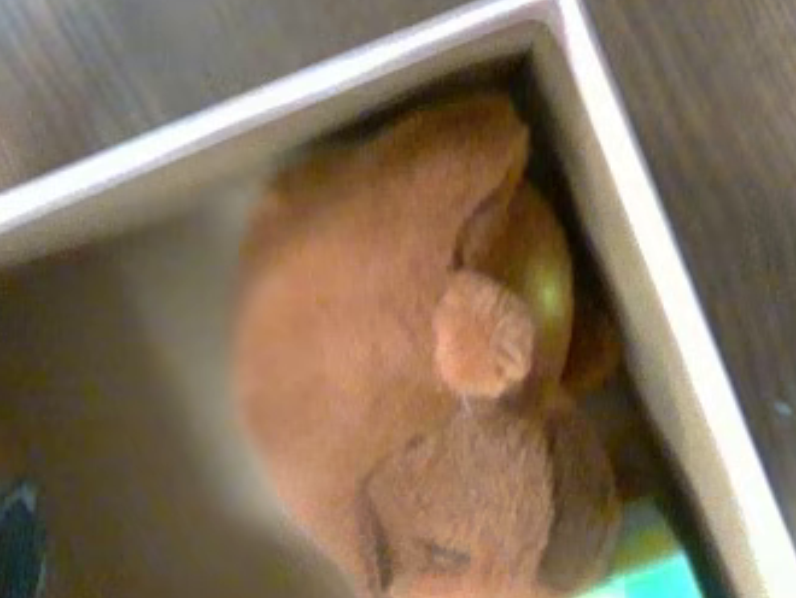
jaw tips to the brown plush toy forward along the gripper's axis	6.5 cm
